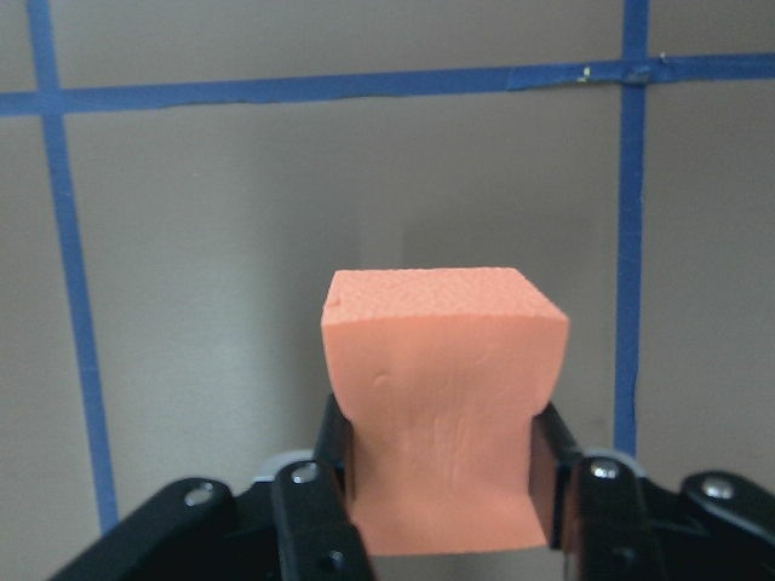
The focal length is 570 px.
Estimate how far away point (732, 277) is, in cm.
23.9
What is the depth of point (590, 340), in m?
0.246
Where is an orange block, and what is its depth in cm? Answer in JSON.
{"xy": [445, 356], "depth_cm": 13.6}
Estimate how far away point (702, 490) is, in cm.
10.4
